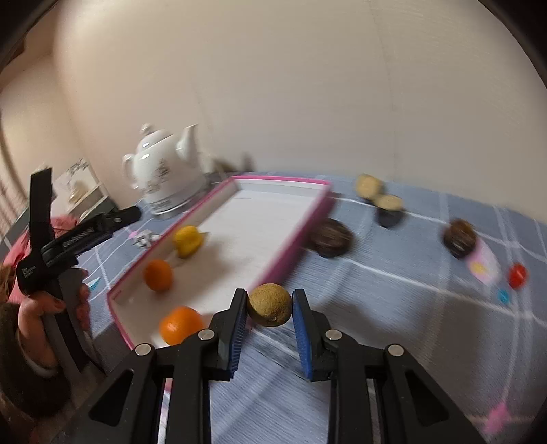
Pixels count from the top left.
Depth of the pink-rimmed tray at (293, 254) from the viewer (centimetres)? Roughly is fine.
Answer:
approximately 22 centimetres
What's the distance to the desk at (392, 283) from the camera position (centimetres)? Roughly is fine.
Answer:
approximately 17 centimetres
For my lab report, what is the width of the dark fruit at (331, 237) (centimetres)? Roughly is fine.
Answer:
approximately 4 centimetres
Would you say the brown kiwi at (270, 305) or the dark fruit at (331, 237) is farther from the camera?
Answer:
the dark fruit
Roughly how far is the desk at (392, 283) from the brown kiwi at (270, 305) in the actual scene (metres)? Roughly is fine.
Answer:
approximately 0.13 metres
